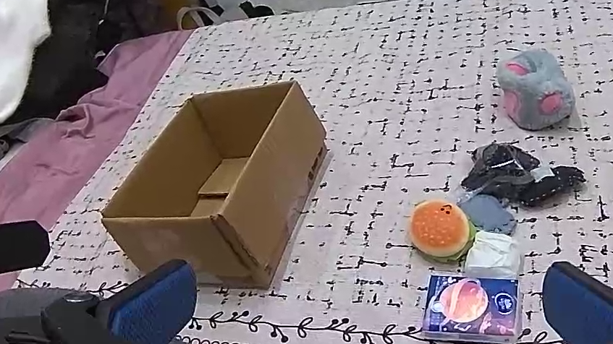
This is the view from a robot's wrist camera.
Would someone who claims the burger-shaped soft toy lies right of the image centre be mistaken? Answer: no
To look directly at the burger-shaped soft toy, should a person sharing the camera's viewpoint turn left or right? Answer: right
